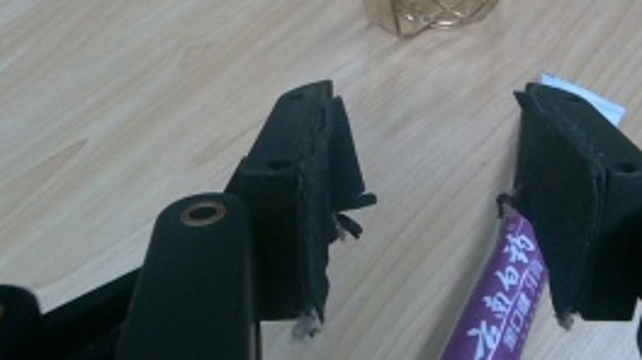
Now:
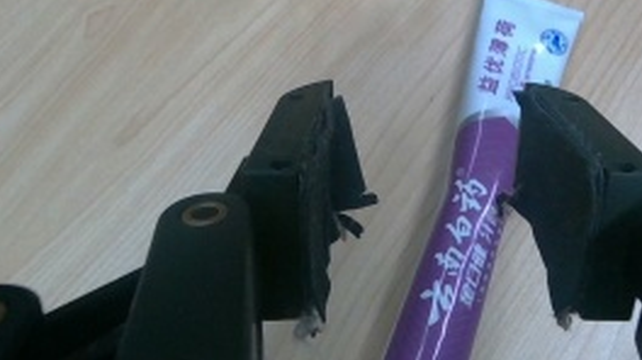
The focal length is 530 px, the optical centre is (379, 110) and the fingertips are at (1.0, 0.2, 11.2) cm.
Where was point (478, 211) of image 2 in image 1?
[525, 263]
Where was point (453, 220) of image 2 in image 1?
[502, 268]
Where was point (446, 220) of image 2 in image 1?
[495, 268]
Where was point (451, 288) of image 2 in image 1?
[496, 329]
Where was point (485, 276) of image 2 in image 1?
[526, 324]
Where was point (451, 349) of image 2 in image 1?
out of view
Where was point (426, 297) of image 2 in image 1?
[473, 335]
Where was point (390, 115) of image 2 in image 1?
[446, 173]
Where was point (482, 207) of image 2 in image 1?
[529, 261]
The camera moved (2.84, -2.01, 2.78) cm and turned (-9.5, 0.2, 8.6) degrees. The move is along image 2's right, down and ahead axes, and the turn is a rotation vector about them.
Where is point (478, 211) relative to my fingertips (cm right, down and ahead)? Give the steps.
In image 1: (525, 263)
Lens distortion: small
Corrected for the turn = (525, 263) rotated by (9.5, -0.2, -8.6) degrees = (533, 149)
Shift in y = 149 - 211 = -62 px
Pixels from centre = 149 - 110 = 39 px
Depth = (focal length * move down - pixels from centre * move ahead) / shift = (530 * (-2.01) - 39 * 2.78) / (-62) = (-1065.3 - 108.42) / (-62) = -1173.72 / (-62) = 18.9 cm
Right of the camera = (x - centre x) * depth / focal length = (478 - 379) * 18.9 / 530 = 3.5 cm
Down from the camera = (y - centre y) * depth / focal length = (211 - 110) * 18.9 / 530 = 3.6 cm
Offset = (right, down, depth) - fingertips = (3.5, 3.6, 18.9) - (1.0, 0.2, 11.2) = (2.5, 3.4, 7.7) cm
Would closing now pinch that exact spot? no
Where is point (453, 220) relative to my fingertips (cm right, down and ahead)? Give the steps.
In image 1: (502, 268)
Lens distortion: small
Corrected for the turn = (502, 268) rotated by (9.5, -0.2, -8.6) degrees = (511, 157)
Shift in y = 157 - 220 = -63 px
Pixels from centre = 157 - 110 = 47 px
Depth = (focal length * move down - pixels from centre * move ahead) / shift = (530 * (-2.01) - 47 * 2.78) / (-63) = (-1065.3 - 130.66) / (-63) = -1195.96 / (-63) = 19.0 cm
Right of the camera = (x - centre x) * depth / focal length = (453 - 379) * 19.0 / 530 = 2.7 cm
Down from the camera = (y - centre y) * depth / focal length = (220 - 110) * 19.0 / 530 = 3.9 cm
Offset = (right, down, depth) - fingertips = (2.7, 3.9, 19.0) - (1.0, 0.2, 11.2) = (1.7, 3.7, 7.8) cm
Would closing now pinch that exact spot? no
